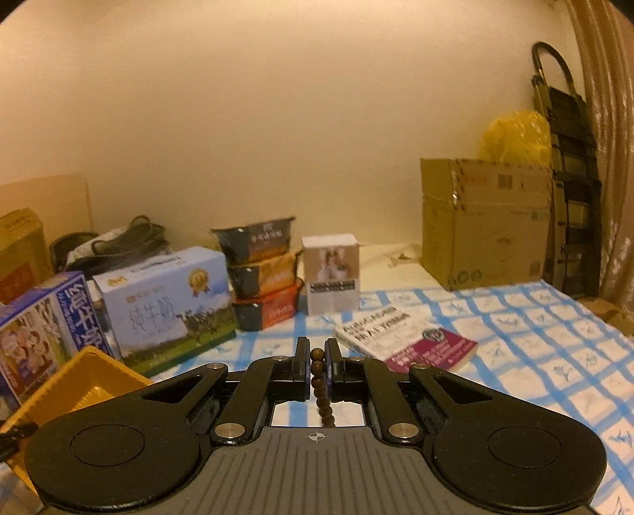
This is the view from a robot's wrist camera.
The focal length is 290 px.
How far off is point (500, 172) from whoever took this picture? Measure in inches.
28.3
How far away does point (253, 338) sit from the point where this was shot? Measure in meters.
0.664
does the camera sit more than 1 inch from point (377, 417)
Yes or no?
yes
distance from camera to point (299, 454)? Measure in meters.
0.050
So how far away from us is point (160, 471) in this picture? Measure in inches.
1.6
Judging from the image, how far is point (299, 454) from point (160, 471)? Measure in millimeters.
28
